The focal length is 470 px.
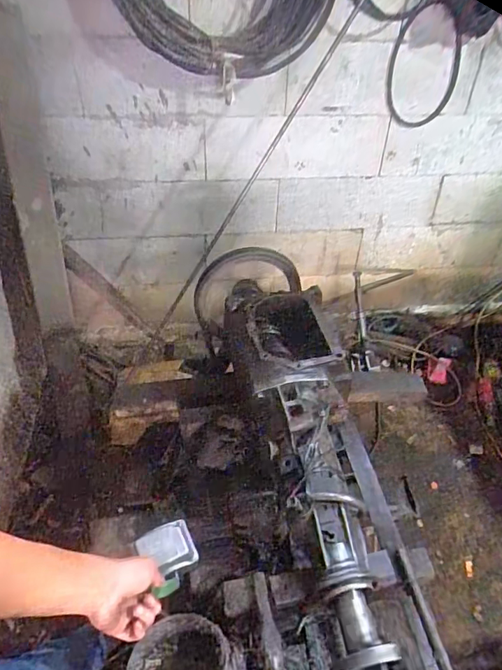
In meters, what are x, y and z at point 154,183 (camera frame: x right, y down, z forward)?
(-0.298, -0.465, 1.484)

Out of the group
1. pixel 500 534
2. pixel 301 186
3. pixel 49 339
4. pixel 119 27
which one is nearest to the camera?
pixel 119 27

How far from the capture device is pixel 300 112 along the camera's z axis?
1395 millimetres

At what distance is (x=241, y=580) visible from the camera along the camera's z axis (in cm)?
63.4

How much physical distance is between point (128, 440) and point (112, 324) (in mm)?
480

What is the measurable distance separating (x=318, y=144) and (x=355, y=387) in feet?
2.888

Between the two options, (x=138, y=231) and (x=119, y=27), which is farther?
(x=138, y=231)

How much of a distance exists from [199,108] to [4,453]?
1.106 metres

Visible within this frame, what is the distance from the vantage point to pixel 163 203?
5.023 feet

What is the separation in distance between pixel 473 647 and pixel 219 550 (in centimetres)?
87.7

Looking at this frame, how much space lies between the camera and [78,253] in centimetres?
164.0

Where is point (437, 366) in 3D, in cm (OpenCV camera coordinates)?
(72.2, 12.1, 182.1)

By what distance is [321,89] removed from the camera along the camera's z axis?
1345 mm

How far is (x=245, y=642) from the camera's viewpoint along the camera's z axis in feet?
1.907

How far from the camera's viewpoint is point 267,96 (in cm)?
130.0

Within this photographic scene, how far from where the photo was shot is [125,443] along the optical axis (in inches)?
59.77

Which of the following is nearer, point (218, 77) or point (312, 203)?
point (218, 77)

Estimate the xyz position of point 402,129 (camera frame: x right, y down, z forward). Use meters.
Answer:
(0.475, -0.645, 1.501)

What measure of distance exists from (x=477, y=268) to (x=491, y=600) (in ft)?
3.913

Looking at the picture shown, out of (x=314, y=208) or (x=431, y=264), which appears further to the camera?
(x=431, y=264)

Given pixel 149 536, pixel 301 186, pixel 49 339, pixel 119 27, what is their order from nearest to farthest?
pixel 149 536 < pixel 119 27 < pixel 301 186 < pixel 49 339

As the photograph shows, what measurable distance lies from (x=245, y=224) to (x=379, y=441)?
87.2 centimetres

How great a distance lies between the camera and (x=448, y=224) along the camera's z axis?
1.742 m
